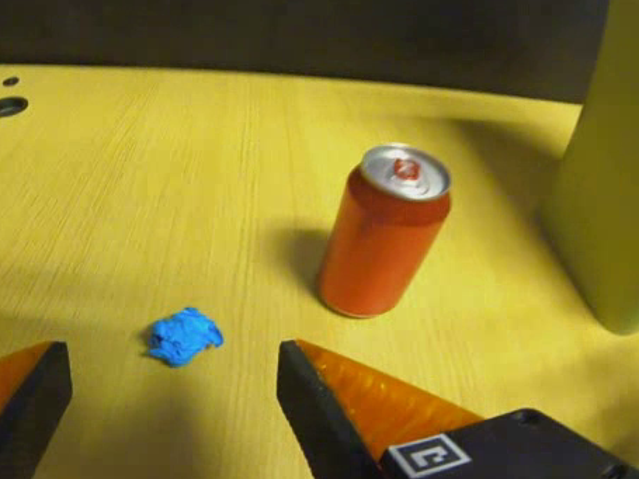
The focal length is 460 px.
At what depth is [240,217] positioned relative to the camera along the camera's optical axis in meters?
0.350

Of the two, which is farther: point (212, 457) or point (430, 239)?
point (430, 239)

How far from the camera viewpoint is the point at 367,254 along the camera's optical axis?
0.852 feet

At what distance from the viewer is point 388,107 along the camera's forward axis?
20.81 inches

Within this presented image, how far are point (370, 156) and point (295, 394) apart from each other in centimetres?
15.5

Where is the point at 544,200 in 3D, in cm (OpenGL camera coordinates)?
(23.7, 3.1, -42.7)

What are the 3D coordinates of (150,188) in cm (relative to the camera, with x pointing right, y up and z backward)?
(-13.9, 4.6, -35.3)

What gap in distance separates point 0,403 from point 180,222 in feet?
0.820

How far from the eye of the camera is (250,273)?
0.313 m

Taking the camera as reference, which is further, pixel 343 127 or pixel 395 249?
pixel 343 127

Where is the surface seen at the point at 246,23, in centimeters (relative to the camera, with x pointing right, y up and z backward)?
(-7.1, 27.6, -45.1)

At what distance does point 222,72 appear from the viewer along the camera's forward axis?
20.27 inches

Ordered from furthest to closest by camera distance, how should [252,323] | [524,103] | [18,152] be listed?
[524,103]
[18,152]
[252,323]

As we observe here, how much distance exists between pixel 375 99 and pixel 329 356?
0.457 meters

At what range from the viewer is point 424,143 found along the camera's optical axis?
1.574ft

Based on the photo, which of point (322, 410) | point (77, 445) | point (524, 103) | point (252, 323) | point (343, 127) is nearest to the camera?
point (322, 410)

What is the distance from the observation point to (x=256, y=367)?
26.1 centimetres

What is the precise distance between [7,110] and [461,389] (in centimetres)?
53.2

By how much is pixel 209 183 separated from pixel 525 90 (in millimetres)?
487

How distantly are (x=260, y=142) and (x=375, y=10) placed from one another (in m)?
0.227

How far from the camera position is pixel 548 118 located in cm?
59.4

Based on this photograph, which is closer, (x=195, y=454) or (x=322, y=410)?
(x=322, y=410)

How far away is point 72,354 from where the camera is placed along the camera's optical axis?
0.769 feet
